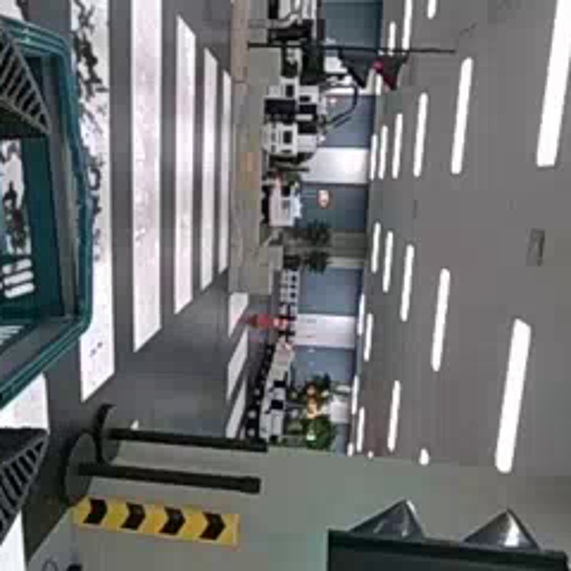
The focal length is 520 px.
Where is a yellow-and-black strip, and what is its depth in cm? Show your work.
Location: (182, 524)
Opposite edges: (72, 511), (237, 531)
Size in the image = sqrt((237 - 72)^2 + (531 - 511)^2) = 166 px
True size: about 79.6 cm
Distance = focal length * true size / size in the image = 520 * 79.6 / 166 = 249.3 cm
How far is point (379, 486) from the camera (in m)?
2.725
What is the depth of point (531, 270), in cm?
382.2
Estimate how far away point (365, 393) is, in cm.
1154.0
